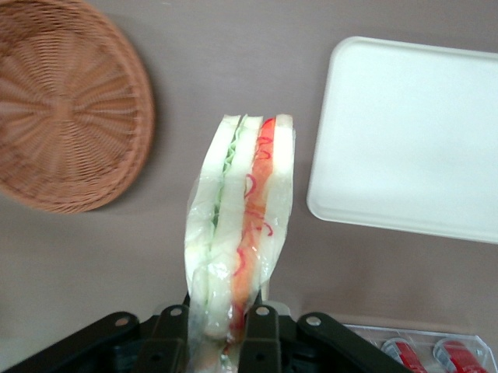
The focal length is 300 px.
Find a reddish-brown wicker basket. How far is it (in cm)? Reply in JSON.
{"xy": [66, 109], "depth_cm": 44.2}
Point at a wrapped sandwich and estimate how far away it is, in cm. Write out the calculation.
Position in the image: (241, 225)
Edge pixels: (185, 234), (280, 251)
Apparent span = sqrt((280 - 185)^2 + (251 - 234)^2) = 97 px
True span: about 4.4 cm
Distance from the camera = focal length * true span / apparent span = 300 * 4.4 / 97 = 13.6 cm
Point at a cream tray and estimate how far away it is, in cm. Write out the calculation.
Position in the image: (412, 140)
Edge pixels: (401, 230), (425, 46)
Apparent span = sqrt((425 - 401)^2 + (230 - 46)^2) = 186 px
True span: about 26.9 cm
Distance from the camera = focal length * true span / apparent span = 300 * 26.9 / 186 = 43.4 cm
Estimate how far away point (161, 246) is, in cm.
50.1
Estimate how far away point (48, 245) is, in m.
0.510
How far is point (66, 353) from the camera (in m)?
0.092
